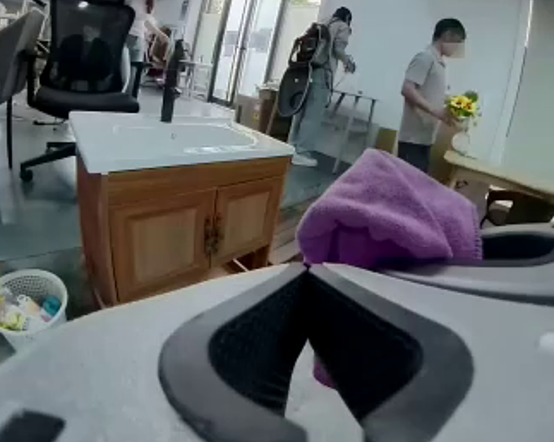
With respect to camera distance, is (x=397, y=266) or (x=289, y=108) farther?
(x=289, y=108)

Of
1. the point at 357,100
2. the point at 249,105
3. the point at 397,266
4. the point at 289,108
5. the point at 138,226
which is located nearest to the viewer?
the point at 397,266

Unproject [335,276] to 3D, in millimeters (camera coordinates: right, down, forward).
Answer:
(22, 22, 102)

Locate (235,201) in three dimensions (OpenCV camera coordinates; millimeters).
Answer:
(-125, -57, 795)

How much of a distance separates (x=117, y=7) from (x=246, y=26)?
10.863ft

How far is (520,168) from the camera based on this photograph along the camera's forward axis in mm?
1881

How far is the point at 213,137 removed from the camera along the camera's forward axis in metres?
0.800

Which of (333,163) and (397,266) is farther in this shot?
(333,163)

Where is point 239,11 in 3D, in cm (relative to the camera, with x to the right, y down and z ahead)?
(-80.5, -370.7, 366.8)

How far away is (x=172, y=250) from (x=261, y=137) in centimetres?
49.3

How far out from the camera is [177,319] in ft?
0.252

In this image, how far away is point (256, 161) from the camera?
0.776m

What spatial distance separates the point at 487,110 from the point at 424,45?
940mm

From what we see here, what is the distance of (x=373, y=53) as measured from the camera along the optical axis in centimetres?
230.8

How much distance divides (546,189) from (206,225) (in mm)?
1989

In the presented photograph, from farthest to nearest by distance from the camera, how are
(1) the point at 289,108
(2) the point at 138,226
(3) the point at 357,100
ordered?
1. (3) the point at 357,100
2. (1) the point at 289,108
3. (2) the point at 138,226

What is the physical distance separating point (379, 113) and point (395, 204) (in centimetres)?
283.8

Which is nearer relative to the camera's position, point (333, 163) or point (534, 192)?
point (534, 192)

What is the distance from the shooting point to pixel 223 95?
436.5 cm

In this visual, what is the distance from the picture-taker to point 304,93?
1813 mm

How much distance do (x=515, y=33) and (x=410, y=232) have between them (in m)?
3.002

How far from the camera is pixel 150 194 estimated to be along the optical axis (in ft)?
1.887

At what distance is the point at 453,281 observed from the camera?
0.088 m
